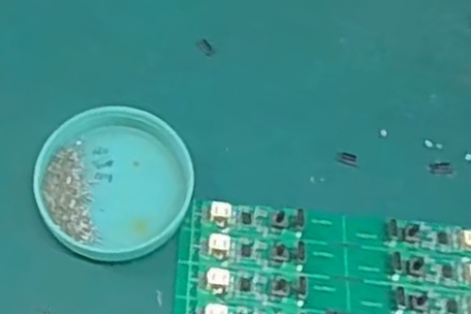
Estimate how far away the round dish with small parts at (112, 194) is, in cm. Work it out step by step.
Edge pixels: (32, 184), (195, 184)
True size ≈ 6.9 cm
Size in the image = 195 - 32 = 163 px
Focal length ≈ 750 px
Distance from the camera = focal length · true size / size in the image = 750 · 6.9 / 163 = 31.7 cm
